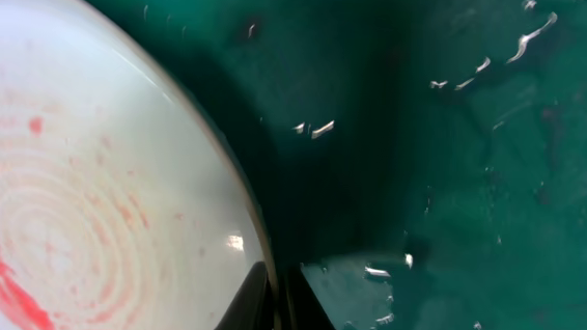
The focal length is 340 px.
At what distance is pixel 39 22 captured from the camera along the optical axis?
0.315 feet

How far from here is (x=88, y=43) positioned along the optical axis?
0.312 ft

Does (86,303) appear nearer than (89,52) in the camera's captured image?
No

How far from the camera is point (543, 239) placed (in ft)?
0.289

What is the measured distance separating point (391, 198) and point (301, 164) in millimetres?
26

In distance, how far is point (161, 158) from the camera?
0.103 metres

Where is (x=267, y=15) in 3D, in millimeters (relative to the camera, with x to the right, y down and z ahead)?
(-6, -37, 81)

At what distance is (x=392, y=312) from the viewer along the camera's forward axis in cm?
10.3

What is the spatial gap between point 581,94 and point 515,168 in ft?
0.065

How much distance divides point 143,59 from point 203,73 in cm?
2.0

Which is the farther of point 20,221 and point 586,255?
point 20,221

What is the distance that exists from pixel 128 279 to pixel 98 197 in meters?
0.033

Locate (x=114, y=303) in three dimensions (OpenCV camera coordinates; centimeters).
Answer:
(-6.9, 5.3, 12.6)

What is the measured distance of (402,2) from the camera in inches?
2.96

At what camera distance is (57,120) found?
0.345 ft

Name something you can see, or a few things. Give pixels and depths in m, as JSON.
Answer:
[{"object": "wet tray", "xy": [444, 128], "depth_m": 0.083}, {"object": "smeared plate", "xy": [60, 200], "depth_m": 0.115}]

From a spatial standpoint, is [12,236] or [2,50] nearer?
[2,50]

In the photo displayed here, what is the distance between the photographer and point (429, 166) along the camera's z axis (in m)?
0.087
